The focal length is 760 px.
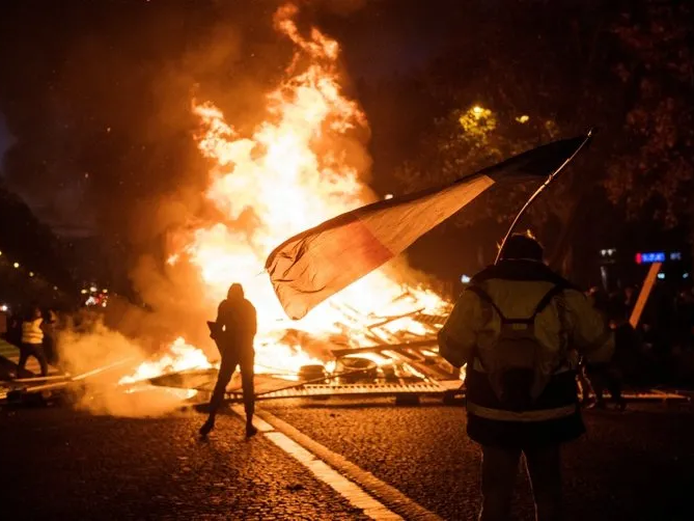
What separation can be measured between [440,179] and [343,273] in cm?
2236

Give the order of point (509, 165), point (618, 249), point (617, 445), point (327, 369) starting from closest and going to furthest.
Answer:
1. point (509, 165)
2. point (617, 445)
3. point (327, 369)
4. point (618, 249)

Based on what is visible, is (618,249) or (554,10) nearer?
(554,10)

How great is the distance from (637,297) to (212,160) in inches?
394

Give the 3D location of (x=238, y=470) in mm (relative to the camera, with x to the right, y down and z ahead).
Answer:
(-1014, 1954, 7041)

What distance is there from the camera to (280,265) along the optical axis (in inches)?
201

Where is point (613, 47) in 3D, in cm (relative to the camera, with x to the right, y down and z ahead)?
(823, -658, 2343)

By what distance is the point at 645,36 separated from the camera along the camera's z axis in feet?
65.9

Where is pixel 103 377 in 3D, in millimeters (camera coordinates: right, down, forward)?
(-4984, 2386, 15454)

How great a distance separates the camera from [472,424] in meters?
3.86

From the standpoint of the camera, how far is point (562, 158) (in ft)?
17.0

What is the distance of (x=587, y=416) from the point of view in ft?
31.9

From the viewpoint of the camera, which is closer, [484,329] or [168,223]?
[484,329]

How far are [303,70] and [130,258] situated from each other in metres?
6.88

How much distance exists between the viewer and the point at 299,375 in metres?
13.8

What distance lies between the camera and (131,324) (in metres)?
21.6

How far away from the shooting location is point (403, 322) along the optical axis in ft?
55.7

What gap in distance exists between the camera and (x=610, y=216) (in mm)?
35828

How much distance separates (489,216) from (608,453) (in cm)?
2019

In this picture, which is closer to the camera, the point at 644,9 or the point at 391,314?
the point at 391,314

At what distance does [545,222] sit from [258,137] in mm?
13952

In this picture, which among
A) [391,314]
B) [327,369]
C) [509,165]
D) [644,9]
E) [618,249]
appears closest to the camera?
[509,165]

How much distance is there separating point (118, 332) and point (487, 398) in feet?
60.4
